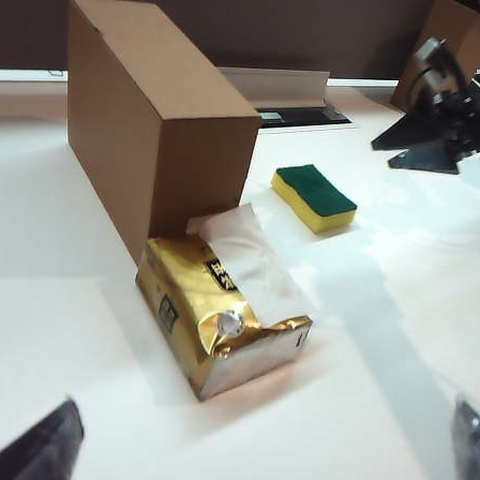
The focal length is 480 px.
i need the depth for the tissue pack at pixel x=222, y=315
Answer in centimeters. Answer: Close to 38.5 centimeters.
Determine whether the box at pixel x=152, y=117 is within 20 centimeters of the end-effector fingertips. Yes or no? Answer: No.
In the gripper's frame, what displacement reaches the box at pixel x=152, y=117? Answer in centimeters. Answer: Shift 11.8 centimeters left, 3.1 centimeters down and 30.5 centimeters forward.
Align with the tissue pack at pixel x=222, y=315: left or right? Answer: Easy: left.
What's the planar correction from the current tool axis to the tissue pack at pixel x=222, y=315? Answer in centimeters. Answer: It's 6.4 centimeters left and 17.0 centimeters down.
